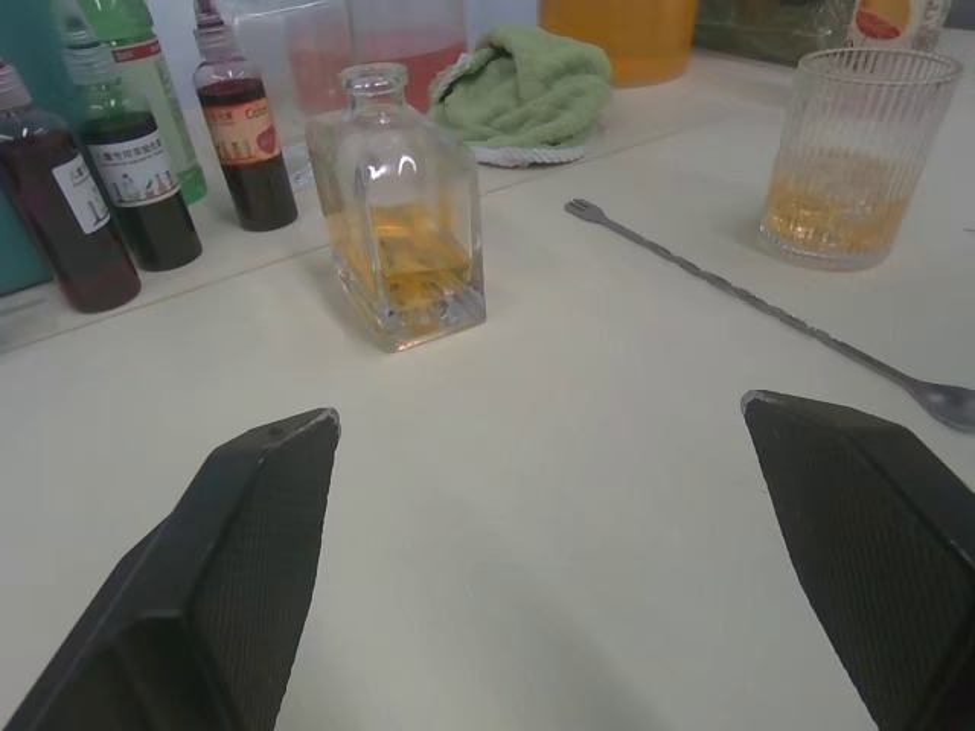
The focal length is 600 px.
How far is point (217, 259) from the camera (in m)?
0.370
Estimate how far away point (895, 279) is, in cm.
31.1
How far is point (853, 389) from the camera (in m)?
0.243
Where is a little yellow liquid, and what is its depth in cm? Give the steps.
Position in the image: (402, 259)
Edges: (392, 207), (421, 339)
Apparent size = sqrt((421 - 392)^2 + (339 - 207)^2) = 135 px
Physical size: about 6.2 cm
Depth = focal length * physical size / apparent size = 600 * 6.2 / 135 = 27.6 cm
